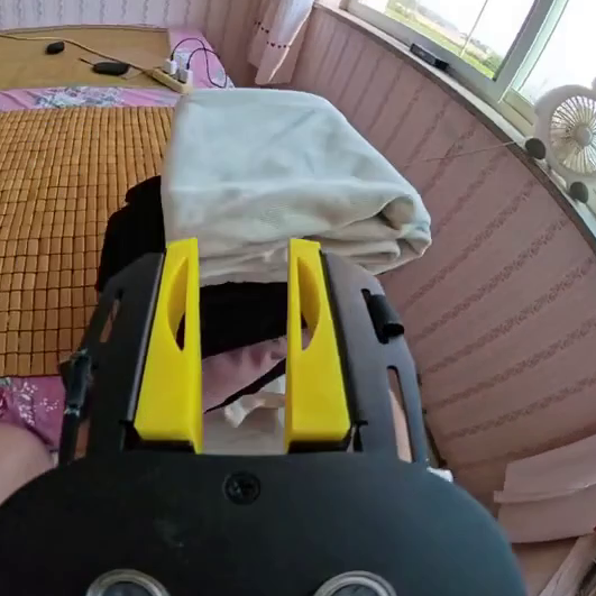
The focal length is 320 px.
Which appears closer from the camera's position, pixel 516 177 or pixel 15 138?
pixel 15 138

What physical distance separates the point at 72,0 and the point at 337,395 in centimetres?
229.9

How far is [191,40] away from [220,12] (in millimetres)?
468

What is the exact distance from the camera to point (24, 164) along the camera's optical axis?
56.9 centimetres

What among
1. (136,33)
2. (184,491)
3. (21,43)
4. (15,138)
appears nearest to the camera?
(184,491)

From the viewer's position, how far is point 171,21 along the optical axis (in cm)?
137.6

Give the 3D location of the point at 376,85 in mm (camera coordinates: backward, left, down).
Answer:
(-1225, -398, -941)

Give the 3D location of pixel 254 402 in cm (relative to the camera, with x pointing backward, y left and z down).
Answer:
(-50.4, 6.7, 17.1)

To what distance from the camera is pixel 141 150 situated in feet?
2.452

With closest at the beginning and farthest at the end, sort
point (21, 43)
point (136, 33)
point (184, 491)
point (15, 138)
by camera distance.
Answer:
1. point (184, 491)
2. point (15, 138)
3. point (21, 43)
4. point (136, 33)

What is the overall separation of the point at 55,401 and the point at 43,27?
82.84 inches

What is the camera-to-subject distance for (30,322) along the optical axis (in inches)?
17.10

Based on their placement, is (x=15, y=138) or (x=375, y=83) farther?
(x=375, y=83)

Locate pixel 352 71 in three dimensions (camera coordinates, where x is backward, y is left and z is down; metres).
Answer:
(-1.327, -0.322, -1.114)

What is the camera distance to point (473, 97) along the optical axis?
91.2 centimetres

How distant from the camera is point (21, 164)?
1.853ft

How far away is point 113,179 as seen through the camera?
0.660 metres

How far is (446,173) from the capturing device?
3.542 ft

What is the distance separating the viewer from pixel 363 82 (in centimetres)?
129.6

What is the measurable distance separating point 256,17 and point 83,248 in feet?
6.780

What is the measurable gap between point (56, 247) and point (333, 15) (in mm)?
1776

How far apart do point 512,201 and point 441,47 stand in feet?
2.382

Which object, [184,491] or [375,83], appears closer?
[184,491]
